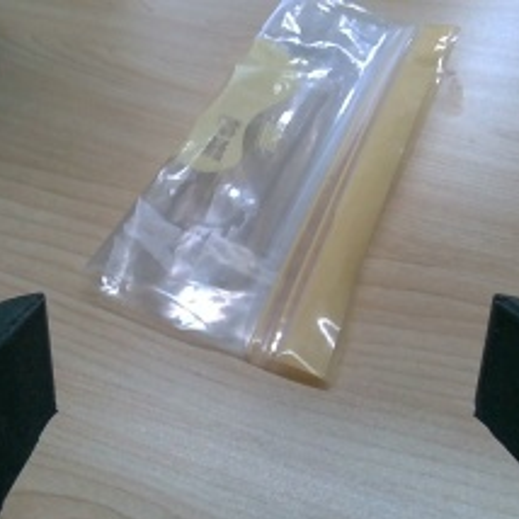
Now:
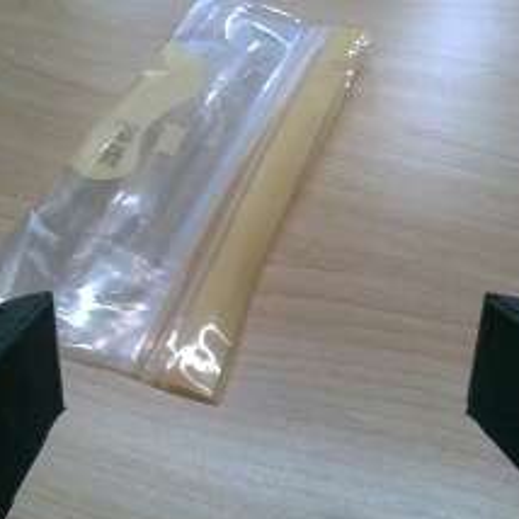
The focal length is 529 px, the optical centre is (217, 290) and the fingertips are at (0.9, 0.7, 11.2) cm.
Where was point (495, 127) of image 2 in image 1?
out of view
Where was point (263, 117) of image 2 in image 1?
[355, 115]
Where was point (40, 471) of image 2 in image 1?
[161, 441]
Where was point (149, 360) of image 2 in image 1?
[261, 344]
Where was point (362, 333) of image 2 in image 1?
[463, 326]
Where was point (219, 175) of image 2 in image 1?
[316, 171]
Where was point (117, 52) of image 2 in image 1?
[204, 52]
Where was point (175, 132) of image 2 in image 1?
[273, 128]
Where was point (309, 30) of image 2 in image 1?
[394, 29]
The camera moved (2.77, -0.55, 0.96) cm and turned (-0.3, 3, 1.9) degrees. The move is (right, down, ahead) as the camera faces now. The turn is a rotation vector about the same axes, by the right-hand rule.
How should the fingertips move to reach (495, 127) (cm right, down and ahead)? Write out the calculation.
In image 1: out of view, so can't triangulate
Estimated depth ≈ 24.1 cm
Right of the camera ≈ 12.8 cm
Down from the camera ≈ -7.5 cm
Offset = (right, down, depth) − fingertips = (12.8, -7.5, 24.1) − (0.9, 0.7, 11.2) = (11.9, -8.2, 12.9) cm
Is that point where the fingertips would close? no
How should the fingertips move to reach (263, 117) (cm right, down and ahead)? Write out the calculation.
In image 1: (355, 115)
Lens distortion: small
Without the rotation = (355, 115) rotated by (0.3, -3, -1.9) degrees = (320, 110)
Shift in x = 320 − 263 = 57 px
Pixels from centre = 320 − 217 = 103 px
Depth = (focal length × move right − pixels from centre × move ahead) / shift = (529 × 2.77 − 103 × 0.96) / 57 = (1465.33 − 98.88) / 57 = 1366.45 / 57 = 24.0 cm
Right of the camera = (x − centre x) × depth / focal length = (263 − 217) × 24.0 / 529 = 2.1 cm
Down from the camera = (y − centre y) × depth / focal length = (117 − 290) × 24.0 / 529 = -7.8 cm
Offset = (right, down, depth) − fingertips = (2.1, -7.8, 24.0) − (0.9, 0.7, 11.2) = (1.2, -8.5, 12.8) cm
Is that point where the fingertips would close? no
